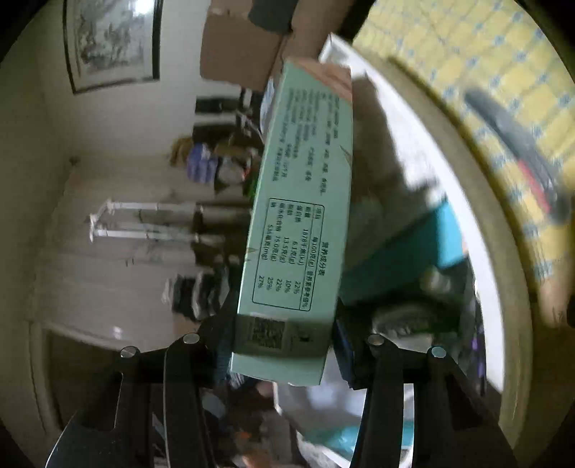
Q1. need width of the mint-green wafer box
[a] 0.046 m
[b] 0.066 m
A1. [a] 0.046 m

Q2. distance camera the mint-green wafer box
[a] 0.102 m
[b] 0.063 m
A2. [a] 0.102 m

